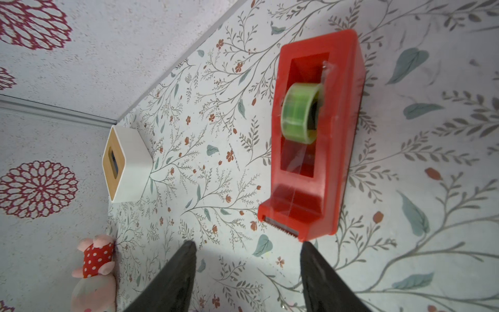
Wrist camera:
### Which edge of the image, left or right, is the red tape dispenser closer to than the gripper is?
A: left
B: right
B

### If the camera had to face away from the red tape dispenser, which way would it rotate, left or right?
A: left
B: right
A

